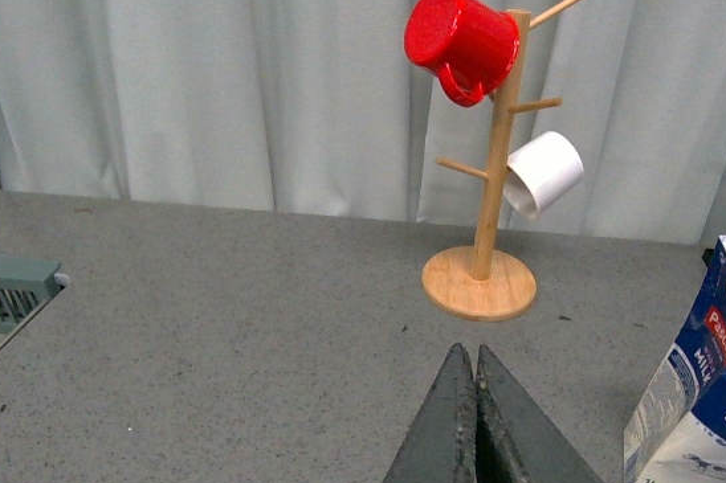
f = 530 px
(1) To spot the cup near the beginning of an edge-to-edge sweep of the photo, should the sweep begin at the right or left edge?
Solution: right
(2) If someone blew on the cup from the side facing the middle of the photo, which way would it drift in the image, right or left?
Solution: right
